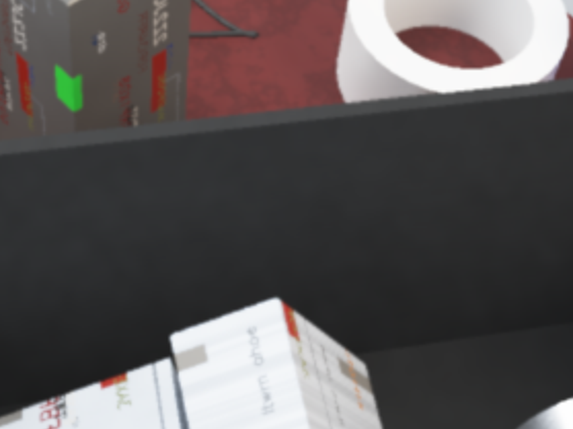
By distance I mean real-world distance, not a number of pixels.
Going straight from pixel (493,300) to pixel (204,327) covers 199 mm.
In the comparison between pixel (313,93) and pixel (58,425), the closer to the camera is pixel (58,425).
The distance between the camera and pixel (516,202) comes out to 533 mm.
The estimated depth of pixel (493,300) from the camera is 593 mm.
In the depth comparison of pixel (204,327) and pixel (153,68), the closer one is pixel (204,327).
